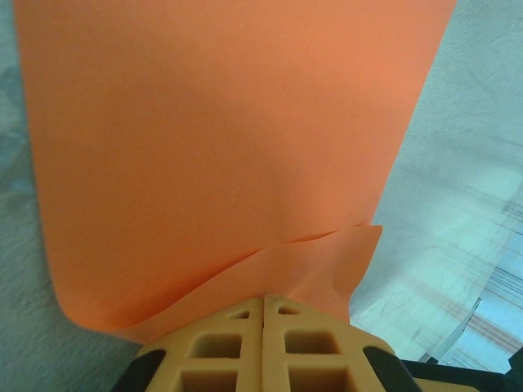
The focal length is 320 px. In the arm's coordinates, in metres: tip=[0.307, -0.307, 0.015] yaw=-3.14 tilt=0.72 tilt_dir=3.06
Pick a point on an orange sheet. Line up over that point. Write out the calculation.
Orange sheet: at (207, 134)
Where the gripper would land: (256, 306)
Gap right in the image ≈ -0.012 m
Gap up in the image ≈ 0.055 m
Image right, in the arm's axes = (cos(yaw), sin(yaw)) = (cos(-3.14), sin(-3.14)) = (-1.000, -0.002)
Image up, in the arm's axes = (-sin(yaw), cos(yaw)) = (0.002, -1.000)
Move = gap right * image right + gap up * image up = -0.012 * (-1.000, -0.002) + 0.055 * (0.002, -1.000) = (0.012, -0.055) m
Goal = tip + move = (0.307, -0.307) + (0.012, -0.055) = (0.319, -0.362) m
Distance to move = sqrt(0.012^2 + (-0.055)^2) = 0.056 m
Lined up before moving (within 0.02 m)? 0.056 >= 0.02, so no
